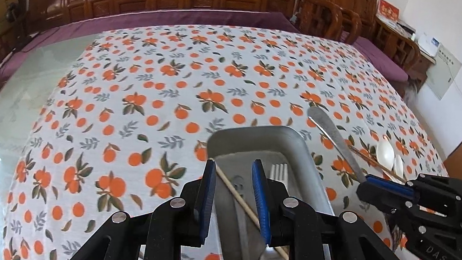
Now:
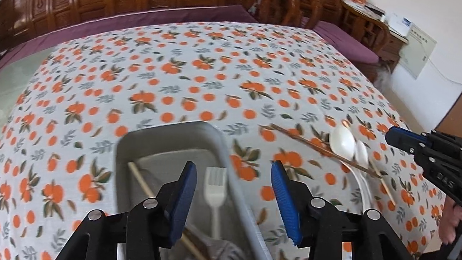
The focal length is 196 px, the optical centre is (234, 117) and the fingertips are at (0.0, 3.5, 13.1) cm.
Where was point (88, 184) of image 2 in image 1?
[157, 179]
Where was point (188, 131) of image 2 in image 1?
[272, 134]
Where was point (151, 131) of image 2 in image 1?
[240, 131]
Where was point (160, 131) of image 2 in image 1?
[248, 132]
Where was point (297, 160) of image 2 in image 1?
[350, 167]
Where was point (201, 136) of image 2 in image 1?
[281, 139]
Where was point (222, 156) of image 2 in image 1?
[301, 159]
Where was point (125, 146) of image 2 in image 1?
[213, 144]
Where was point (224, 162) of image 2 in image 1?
[303, 165]
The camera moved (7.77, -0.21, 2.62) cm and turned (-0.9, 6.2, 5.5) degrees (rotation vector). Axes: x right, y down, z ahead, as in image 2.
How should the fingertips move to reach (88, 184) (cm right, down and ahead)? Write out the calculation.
Match in image 1: (157, 179)
Lens distortion: too large to triangulate
Estimated depth ≈ 19.3 cm
Right of the camera ≈ -19.4 cm
Down from the camera ≈ 8.9 cm
From the fingertips = (right, down, depth) - fingertips = (-19.4, 8.9, 19.3) - (0.0, 3.5, 13.1) = (-19.4, 5.4, 6.2) cm
Between the fingers? no
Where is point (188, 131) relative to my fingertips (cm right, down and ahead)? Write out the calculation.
Match in image 1: (272, 134)
Lens distortion: small
Without the rotation = (272, 134) rotated by (0.9, -6.2, -5.5) degrees = (252, 128)
Shift in x = 252 - 188 = 64 px
Pixels from centre = 252 - 234 = 18 px
Depth = (focal length * move right - pixels from centre * move ahead) / shift = (196 * 7.77 - 18 * 2.62) / 64 = (1522.92 - 47.16) / 64 = 1475.76 / 64 = 23.1 cm
Right of the camera = (x - centre x) * depth / focal length = (188 - 234) * 23.1 / 196 = -5.4 cm
Down from the camera = (y - centre y) * depth / focal length = (131 - 117) * 23.1 / 196 = 1.7 cm
From the fingertips = (right, down, depth) - fingertips = (-5.4, 1.7, 23.1) - (0.0, 3.5, 13.1) = (-5.4, -1.8, 10.0) cm
Between the fingers? no
